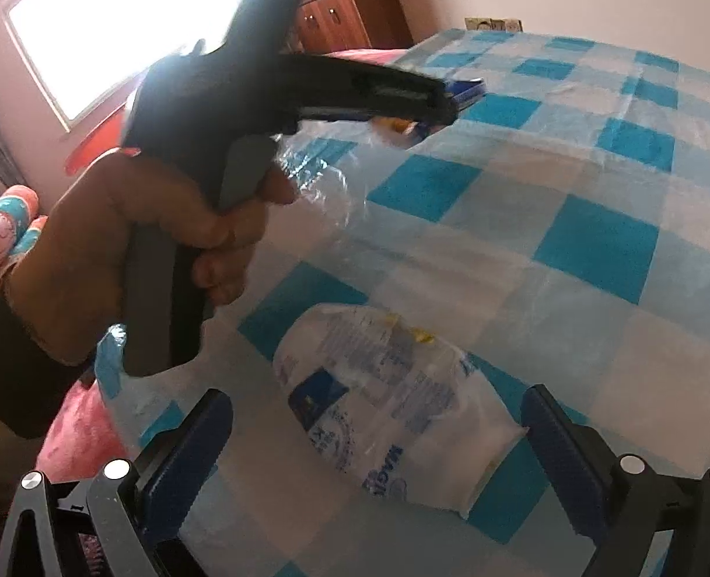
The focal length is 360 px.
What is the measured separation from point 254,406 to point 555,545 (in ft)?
0.463

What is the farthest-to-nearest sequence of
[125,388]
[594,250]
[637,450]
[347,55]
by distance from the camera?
[347,55] > [125,388] > [594,250] > [637,450]

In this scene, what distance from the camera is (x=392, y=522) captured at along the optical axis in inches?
4.31

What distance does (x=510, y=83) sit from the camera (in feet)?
0.889

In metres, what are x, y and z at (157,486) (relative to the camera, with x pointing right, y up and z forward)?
(-0.046, -0.045, 0.065)

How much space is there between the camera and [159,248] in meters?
0.131

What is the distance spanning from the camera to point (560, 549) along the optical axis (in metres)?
0.081

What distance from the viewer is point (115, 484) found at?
5.9cm

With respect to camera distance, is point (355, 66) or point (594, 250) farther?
point (594, 250)

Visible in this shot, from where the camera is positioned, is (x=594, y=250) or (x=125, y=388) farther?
(x=125, y=388)

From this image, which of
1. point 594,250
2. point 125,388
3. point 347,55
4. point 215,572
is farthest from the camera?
point 347,55

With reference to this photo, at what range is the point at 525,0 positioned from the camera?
1043 millimetres

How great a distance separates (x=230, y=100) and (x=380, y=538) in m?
0.157

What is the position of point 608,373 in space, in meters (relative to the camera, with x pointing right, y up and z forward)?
(0.097, -0.033, 0.111)

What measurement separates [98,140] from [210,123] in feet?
0.870

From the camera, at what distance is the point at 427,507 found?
109mm

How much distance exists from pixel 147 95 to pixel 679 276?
0.225 metres

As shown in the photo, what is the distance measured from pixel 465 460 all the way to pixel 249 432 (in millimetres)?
100

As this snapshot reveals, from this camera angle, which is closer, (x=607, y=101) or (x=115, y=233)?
(x=115, y=233)

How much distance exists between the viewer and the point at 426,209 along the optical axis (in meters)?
0.200

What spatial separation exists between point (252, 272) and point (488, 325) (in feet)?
0.479

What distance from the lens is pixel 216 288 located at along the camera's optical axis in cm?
15.1

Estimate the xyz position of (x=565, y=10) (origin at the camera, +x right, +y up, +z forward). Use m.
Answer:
(0.817, 1.135, 0.931)
